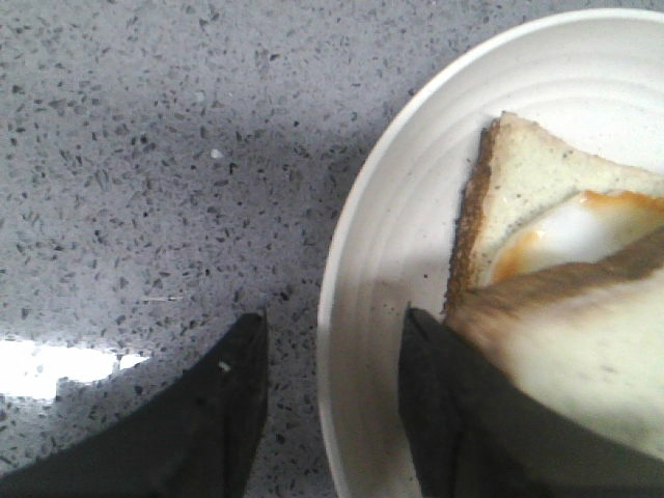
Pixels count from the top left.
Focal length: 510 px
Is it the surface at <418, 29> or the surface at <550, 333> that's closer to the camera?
surface at <550, 333>
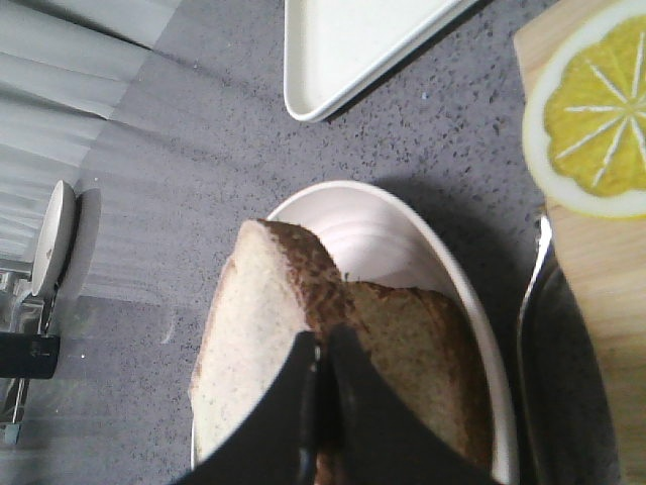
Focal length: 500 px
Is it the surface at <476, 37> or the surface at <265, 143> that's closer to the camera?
surface at <476, 37>
